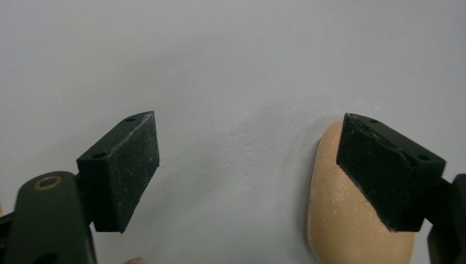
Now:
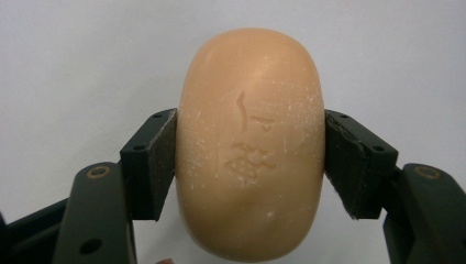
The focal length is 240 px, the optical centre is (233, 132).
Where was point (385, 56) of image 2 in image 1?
[459, 116]
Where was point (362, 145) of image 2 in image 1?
on the gripper
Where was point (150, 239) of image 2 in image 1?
[247, 212]
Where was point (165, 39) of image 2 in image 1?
[287, 51]
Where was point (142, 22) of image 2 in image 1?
[270, 34]
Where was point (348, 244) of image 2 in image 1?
out of view
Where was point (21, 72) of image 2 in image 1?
[165, 38]
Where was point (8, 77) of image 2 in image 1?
[153, 39]
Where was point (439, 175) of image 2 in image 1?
on the gripper
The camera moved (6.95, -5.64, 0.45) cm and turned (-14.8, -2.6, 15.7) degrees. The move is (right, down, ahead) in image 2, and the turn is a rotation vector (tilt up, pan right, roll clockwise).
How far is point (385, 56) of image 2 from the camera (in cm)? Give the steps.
Match in image 1: (459, 116)
Lens distortion: small
With the camera's turn undone = (459, 116) rotated by (14.8, 2.6, -15.7) degrees = (479, -23)
Shift in x = 479 - 385 = 94 px
Pixels from centre = 479 - 233 = 246 px
Depth = (focal length · move right - pixels from centre · move ahead) / shift = (240 · 6.95 - 246 · 0.45) / 94 = (1668 - 110.7) / 94 = 1557.3 / 94 = 16.6 cm
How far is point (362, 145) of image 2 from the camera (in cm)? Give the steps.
Match in image 1: it moves with the camera, so can't triangulate
Estimated depth ≈ 7.4 cm
